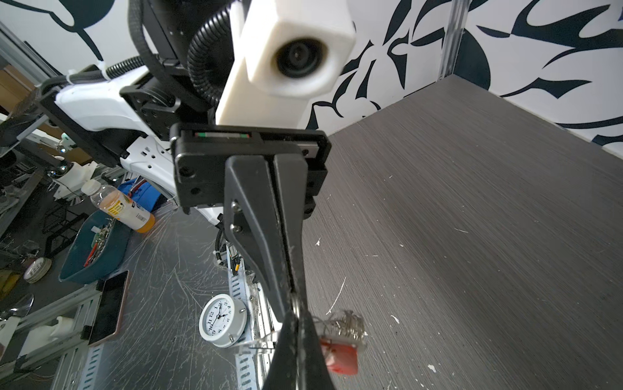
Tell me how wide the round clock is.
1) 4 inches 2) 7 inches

1) 4 inches

